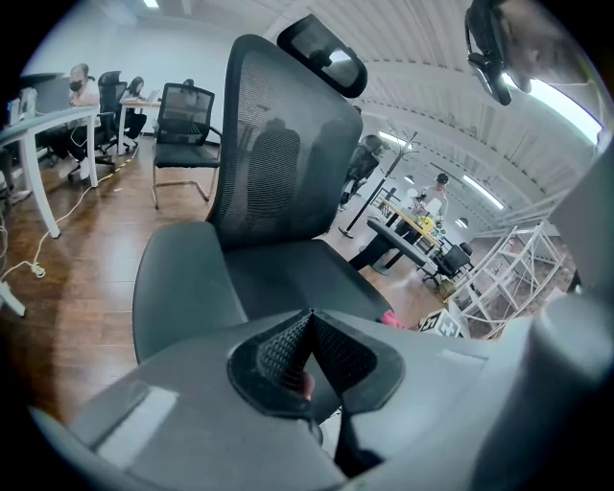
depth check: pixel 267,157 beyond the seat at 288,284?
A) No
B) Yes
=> A
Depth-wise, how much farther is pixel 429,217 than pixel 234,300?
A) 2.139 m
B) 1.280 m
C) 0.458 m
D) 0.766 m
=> B
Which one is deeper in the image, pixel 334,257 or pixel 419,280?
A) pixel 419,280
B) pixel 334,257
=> A
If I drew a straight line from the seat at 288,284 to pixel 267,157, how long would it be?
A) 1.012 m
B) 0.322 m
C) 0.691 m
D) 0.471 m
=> B
